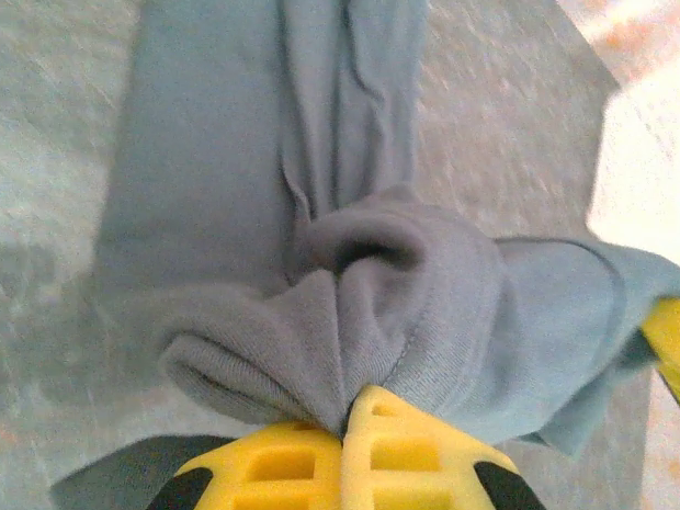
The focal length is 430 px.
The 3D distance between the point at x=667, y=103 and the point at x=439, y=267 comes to 640 mm.
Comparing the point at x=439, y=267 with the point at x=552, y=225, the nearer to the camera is the point at x=439, y=267.
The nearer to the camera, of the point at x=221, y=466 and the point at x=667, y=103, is the point at x=221, y=466.
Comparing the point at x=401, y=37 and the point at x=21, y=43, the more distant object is the point at x=401, y=37.
